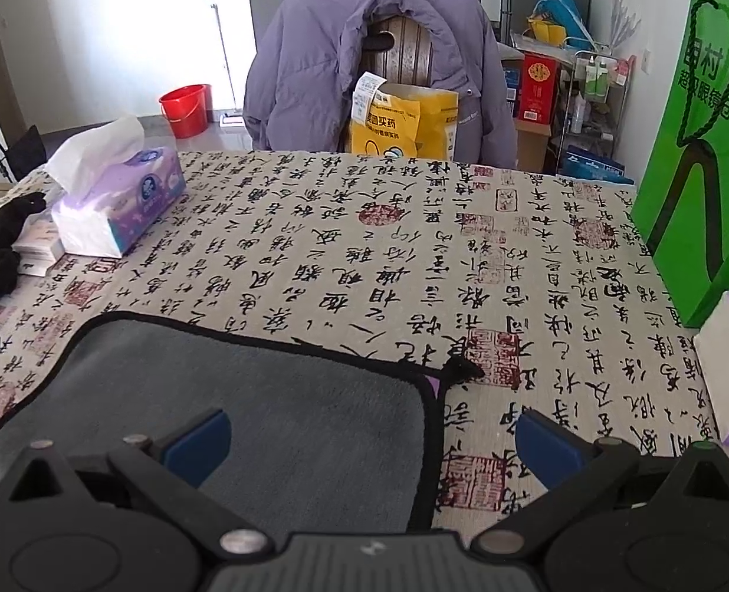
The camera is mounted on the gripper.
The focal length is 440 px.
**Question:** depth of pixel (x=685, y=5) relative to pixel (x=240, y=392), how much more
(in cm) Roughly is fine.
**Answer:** 54 cm.

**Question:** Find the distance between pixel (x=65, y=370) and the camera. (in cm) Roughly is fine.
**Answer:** 28 cm.

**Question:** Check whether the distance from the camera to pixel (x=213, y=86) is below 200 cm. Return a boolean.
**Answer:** False

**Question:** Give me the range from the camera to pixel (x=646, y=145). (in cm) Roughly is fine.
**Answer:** 125 cm.

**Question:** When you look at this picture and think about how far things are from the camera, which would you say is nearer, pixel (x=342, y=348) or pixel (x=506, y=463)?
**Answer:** Pixel (x=506, y=463).

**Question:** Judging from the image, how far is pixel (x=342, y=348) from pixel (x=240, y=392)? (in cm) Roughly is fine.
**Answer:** 8 cm.

